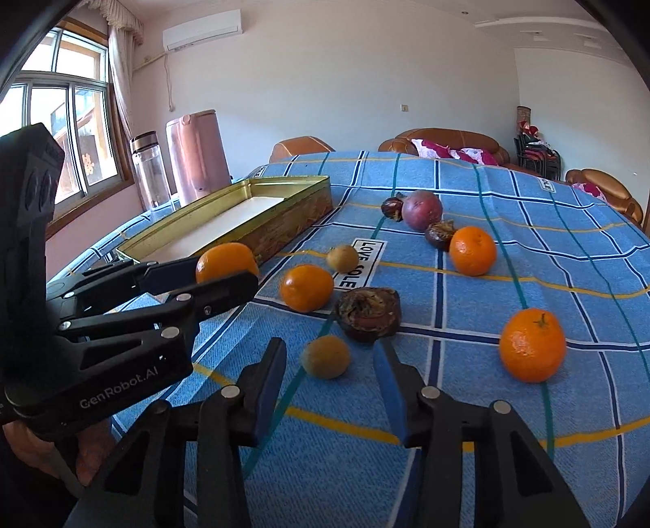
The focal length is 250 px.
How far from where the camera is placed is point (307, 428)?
114 millimetres

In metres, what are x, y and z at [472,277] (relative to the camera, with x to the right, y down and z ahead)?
(0.132, -0.002, 0.201)

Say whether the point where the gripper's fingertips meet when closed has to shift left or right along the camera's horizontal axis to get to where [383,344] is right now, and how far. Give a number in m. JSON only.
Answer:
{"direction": "right", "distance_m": 0.023}

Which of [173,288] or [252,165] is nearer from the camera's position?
[173,288]

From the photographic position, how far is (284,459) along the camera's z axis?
3.89 inches

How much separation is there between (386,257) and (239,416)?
8.20 inches

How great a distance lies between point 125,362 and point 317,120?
8.979 feet

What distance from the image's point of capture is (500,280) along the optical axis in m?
0.191

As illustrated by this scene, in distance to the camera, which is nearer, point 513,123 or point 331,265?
point 331,265

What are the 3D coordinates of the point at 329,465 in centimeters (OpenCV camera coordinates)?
(0.1, 8.9, 9.5)

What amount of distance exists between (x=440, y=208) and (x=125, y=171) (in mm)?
2422

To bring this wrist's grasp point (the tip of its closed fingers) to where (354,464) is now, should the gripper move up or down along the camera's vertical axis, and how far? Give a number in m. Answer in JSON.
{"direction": "down", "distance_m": 0.051}

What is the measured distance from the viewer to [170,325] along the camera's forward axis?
0.086m

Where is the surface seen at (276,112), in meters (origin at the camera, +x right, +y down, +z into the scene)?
(-0.516, -1.680, 2.064)

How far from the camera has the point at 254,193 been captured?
45.1 centimetres

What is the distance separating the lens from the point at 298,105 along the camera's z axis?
207.8cm

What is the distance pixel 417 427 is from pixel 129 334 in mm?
99

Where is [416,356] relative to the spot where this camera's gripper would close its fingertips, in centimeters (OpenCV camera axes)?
(5.4, 1.1, 1.5)

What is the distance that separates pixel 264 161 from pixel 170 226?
233.4cm

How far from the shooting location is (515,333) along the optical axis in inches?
4.46

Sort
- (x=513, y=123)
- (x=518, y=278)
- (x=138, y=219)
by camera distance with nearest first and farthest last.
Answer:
(x=518, y=278)
(x=138, y=219)
(x=513, y=123)

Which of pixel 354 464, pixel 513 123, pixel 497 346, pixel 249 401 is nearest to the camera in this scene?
pixel 249 401

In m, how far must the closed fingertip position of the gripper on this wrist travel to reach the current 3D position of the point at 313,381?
0.027

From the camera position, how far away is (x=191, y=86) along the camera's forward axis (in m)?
1.618

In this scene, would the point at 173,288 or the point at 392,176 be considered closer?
the point at 173,288

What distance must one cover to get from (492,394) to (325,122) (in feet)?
8.991

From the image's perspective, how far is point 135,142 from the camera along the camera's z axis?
330 mm
